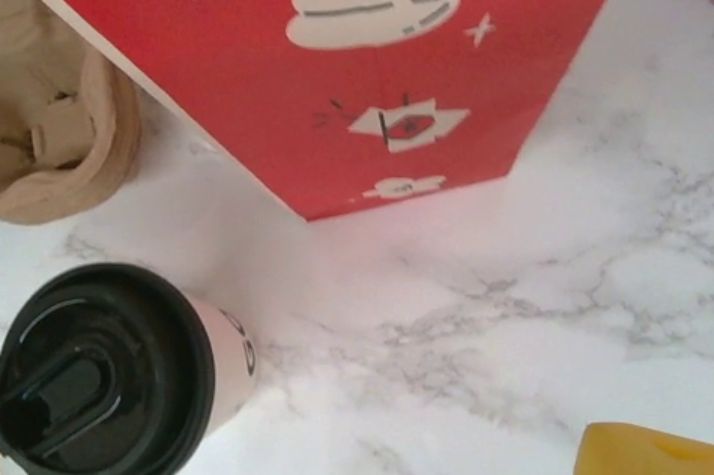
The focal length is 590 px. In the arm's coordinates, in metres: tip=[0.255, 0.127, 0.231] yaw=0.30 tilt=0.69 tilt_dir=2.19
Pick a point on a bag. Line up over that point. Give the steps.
Bag: pixel (367, 21)
Going straight down, the gripper lands at: (397, 385)
Offset right in the picture ≈ 0.012 m, after correcting for the viewing angle (in raw pixels, the point is left of the landing spot)
Offset up in the picture ≈ 0.086 m
Picture right, in the arm's axes = (cos(yaw), sin(yaw)) = (cos(0.30), sin(0.30)) = (0.955, 0.296)
Picture up, in the arm's axes = (-sin(yaw), cos(yaw)) = (-0.296, 0.955)
Move = offset right × picture right + offset up × picture up = 0.012 × (0.955, 0.296) + 0.086 × (-0.296, 0.955) = (-0.014, 0.086) m
Target = tip + move = (0.255, 0.127) + (-0.014, 0.086) = (0.241, 0.213) m
Distance to move = √((-0.014)² + 0.086²) = 0.087 m
Lined up before the move (within 0.02 m)? 0.087 ≥ 0.02, so no
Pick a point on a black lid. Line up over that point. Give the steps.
Black lid: pixel (104, 382)
Going straight down, the gripper lands at: (397, 385)
Offset right in the picture ≈ -0.092 m
Offset up in the picture ≈ 0.005 m
Picture right, in the arm's axes = (cos(yaw), sin(yaw)) = (cos(0.30), sin(0.30)) = (0.955, 0.296)
Picture up, in the arm's axes = (-sin(yaw), cos(yaw)) = (-0.296, 0.955)
Move = offset right × picture right + offset up × picture up = -0.092 × (0.955, 0.296) + 0.005 × (-0.296, 0.955) = (-0.089, -0.022) m
Target = tip + move = (0.255, 0.127) + (-0.089, -0.022) = (0.166, 0.105) m
Distance to move = √((-0.089)² + (-0.022)²) = 0.092 m
Lined up before the move (within 0.02 m)? 0.092 ≥ 0.02, so no
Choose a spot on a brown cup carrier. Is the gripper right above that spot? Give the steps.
Brown cup carrier: pixel (36, 111)
Going straight down, the gripper lands at: (397, 385)
Offset right in the picture ≈ -0.200 m
Offset up in the picture ≈ 0.154 m
Picture right, in the arm's axes = (cos(yaw), sin(yaw)) = (cos(0.30), sin(0.30)) = (0.955, 0.296)
Picture up, in the arm's axes = (-sin(yaw), cos(yaw)) = (-0.296, 0.955)
Move = offset right × picture right + offset up × picture up = -0.200 × (0.955, 0.296) + 0.154 × (-0.296, 0.955) = (-0.237, 0.088) m
Target = tip + move = (0.255, 0.127) + (-0.237, 0.088) = (0.018, 0.215) m
Distance to move = √((-0.237)² + 0.088²) = 0.253 m
Lined up (within 0.02 m)? 0.253 ≥ 0.02, so no
